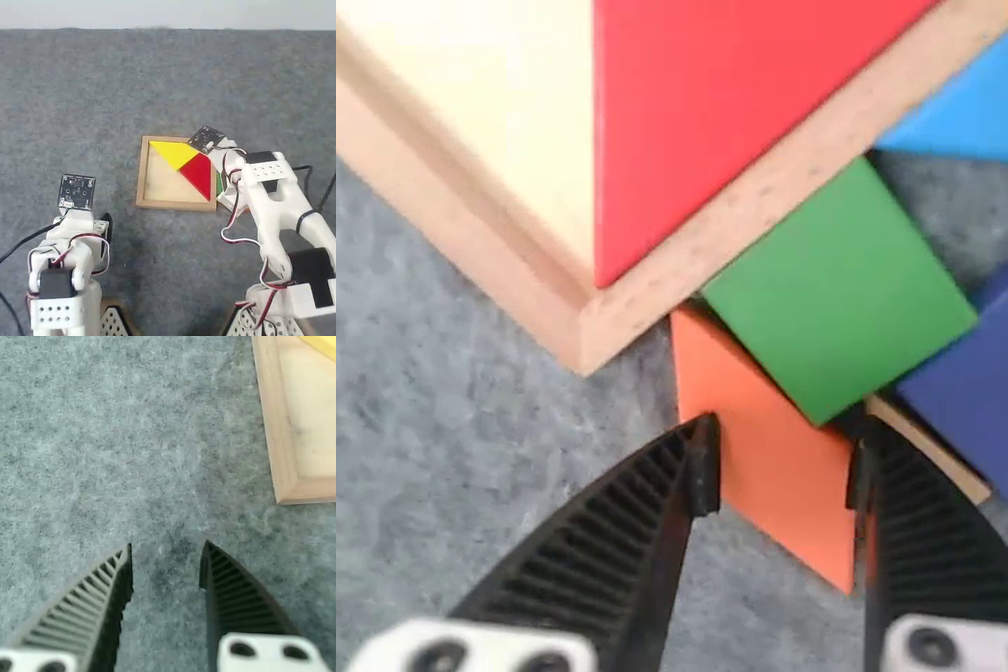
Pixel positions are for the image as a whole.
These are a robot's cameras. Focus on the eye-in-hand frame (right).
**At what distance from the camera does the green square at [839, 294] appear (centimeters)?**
10.8 centimeters.

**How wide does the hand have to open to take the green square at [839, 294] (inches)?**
1.4 inches.

